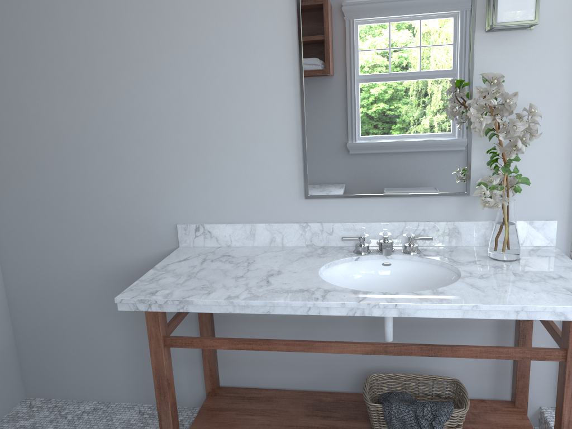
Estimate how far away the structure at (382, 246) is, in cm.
210.5
